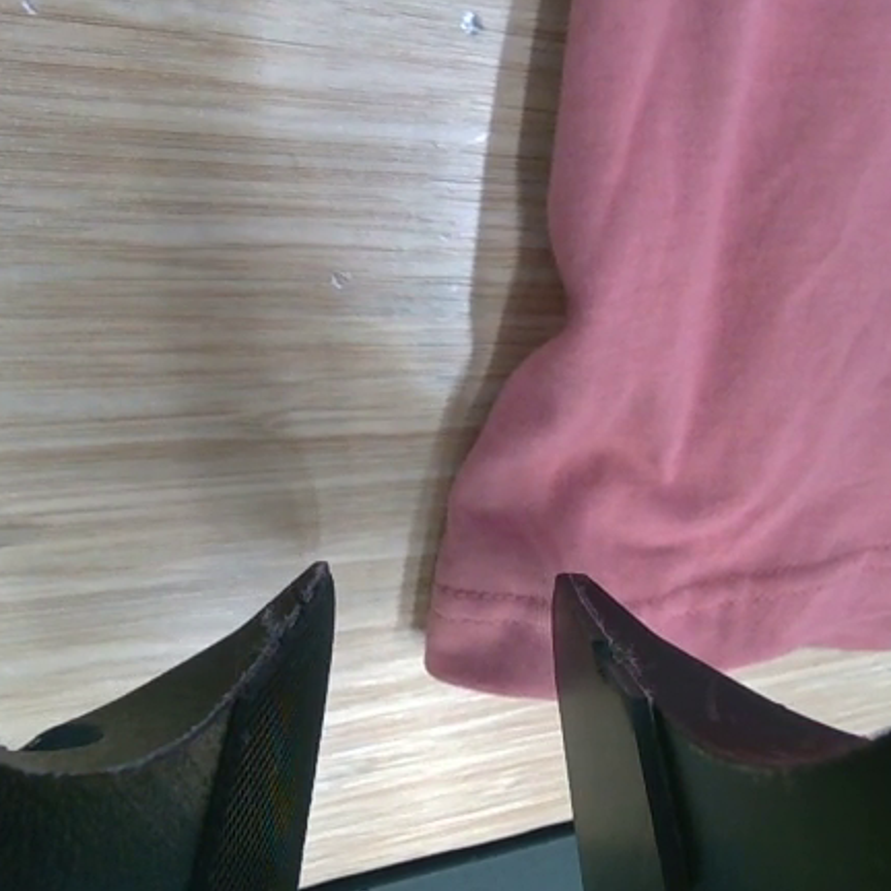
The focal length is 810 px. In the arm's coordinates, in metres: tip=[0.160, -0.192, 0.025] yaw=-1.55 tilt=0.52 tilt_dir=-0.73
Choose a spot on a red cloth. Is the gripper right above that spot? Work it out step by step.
Red cloth: at (819, 415)
Where the gripper would land: (417, 534)
Offset right in the picture ≈ 0.091 m
Offset up in the picture ≈ 0.015 m
Picture right, in the arm's axes = (cos(yaw), sin(yaw)) = (cos(-1.55), sin(-1.55)) = (0.021, -1.000)
Picture up, in the arm's axes = (-sin(yaw), cos(yaw)) = (1.000, 0.021)
Move = offset right · picture right + offset up · picture up = 0.091 · (0.021, -1.000) + 0.015 · (1.000, 0.021) = (0.017, -0.091) m
Target = tip + move = (0.160, -0.192) + (0.017, -0.091) = (0.177, -0.283) m
Length of the move = √(0.017² + (-0.091)²) = 0.093 m
Lined up (within 0.02 m)? 0.093 ≥ 0.02, so no
